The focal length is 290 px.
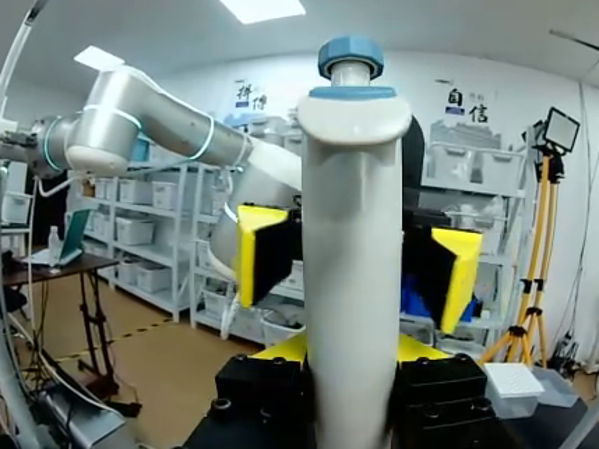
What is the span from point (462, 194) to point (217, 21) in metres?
2.522

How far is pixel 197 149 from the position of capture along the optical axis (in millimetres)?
579

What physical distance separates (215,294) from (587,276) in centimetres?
314.6

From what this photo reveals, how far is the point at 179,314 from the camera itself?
2.536m

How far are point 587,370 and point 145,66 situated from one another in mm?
5654

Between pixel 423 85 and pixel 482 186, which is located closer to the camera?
pixel 482 186

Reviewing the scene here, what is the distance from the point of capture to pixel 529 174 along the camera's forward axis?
138.6 cm

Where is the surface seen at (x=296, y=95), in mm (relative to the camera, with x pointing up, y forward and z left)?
(1183, 2536, 60)

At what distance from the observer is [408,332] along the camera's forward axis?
196.4cm

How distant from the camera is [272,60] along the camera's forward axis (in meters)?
2.651

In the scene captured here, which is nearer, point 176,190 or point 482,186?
point 482,186

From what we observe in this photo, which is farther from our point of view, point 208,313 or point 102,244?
point 102,244

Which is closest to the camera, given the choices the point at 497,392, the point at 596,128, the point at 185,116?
the point at 497,392

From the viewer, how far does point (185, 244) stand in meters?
2.643

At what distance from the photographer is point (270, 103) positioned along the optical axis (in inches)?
103.68

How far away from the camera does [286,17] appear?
2.009 m

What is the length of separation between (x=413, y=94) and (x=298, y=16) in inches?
46.36

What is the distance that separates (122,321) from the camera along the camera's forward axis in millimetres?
2161

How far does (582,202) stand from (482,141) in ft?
3.487

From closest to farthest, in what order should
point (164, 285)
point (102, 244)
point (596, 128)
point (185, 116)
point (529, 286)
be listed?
point (185, 116), point (529, 286), point (596, 128), point (164, 285), point (102, 244)

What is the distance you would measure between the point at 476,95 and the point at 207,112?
2.640 m

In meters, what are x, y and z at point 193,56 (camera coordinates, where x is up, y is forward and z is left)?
(1.852, 2.780, 1.277)

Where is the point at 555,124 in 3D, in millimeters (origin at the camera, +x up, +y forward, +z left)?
(557, 1065, -1336)
